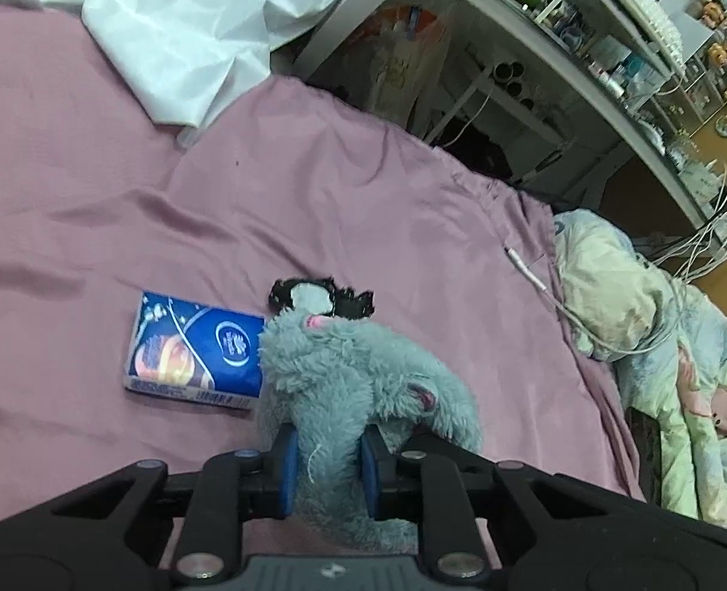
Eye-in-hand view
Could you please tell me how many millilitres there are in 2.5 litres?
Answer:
There are 2,500 millilitres in 2.5 litres.
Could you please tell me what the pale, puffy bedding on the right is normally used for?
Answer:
It is normally used to keep someone warm in bed.
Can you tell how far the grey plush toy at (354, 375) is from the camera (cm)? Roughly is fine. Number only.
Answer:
15
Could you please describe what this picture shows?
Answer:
A black gripper is around a fluffy grey plush toy on a mauve sheet, with a blue packet beside it and pale bedding and a cluttered desk in the background.
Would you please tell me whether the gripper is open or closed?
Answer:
Partly open, with a gap between the jaws.
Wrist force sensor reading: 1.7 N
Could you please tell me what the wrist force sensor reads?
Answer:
It reads 1.7 N.
